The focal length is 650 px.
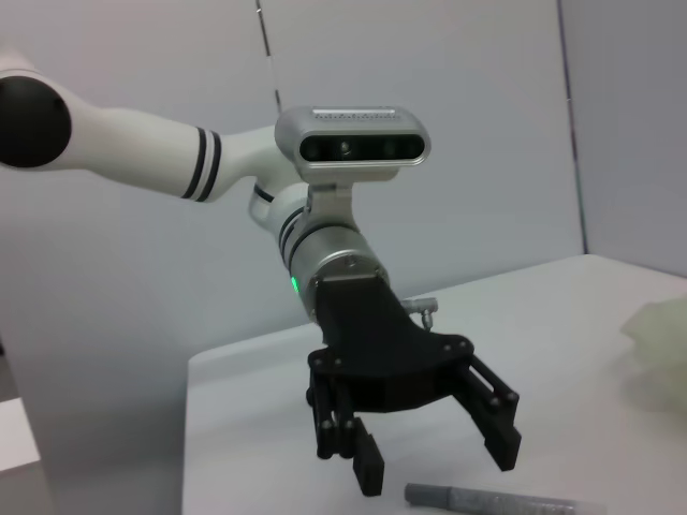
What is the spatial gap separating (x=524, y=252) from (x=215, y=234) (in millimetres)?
454

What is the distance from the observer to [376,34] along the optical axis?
2.872 ft

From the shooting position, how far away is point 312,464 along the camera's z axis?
1.721 ft

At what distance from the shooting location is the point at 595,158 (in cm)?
91.5

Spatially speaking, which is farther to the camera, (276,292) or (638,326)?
(276,292)

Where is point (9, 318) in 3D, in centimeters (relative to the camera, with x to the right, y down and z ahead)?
(-43.4, 7.5, 83.5)

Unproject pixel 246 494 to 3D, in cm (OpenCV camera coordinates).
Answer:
(-8.0, 18.0, 50.1)

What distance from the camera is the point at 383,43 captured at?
88.0cm

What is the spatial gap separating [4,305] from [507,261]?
689 millimetres

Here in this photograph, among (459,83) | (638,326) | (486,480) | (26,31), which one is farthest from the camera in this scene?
(459,83)

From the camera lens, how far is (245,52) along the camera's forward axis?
2.777 feet

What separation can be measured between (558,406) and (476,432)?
0.077 meters

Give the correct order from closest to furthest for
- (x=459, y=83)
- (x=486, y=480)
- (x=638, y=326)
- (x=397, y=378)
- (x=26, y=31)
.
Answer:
(x=397, y=378)
(x=486, y=480)
(x=638, y=326)
(x=26, y=31)
(x=459, y=83)

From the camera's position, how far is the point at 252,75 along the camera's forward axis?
854 mm

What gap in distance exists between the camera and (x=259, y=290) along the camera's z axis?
0.906 metres

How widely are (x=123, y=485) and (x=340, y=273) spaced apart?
2.097ft

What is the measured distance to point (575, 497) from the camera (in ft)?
1.389

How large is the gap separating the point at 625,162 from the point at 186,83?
1.898 feet

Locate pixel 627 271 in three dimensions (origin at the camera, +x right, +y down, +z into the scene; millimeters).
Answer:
(365, 17, 864)

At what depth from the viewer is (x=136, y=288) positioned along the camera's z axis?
34.09 inches

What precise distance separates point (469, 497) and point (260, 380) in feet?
1.144

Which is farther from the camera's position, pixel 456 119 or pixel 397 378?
pixel 456 119

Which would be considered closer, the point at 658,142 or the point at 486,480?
the point at 486,480
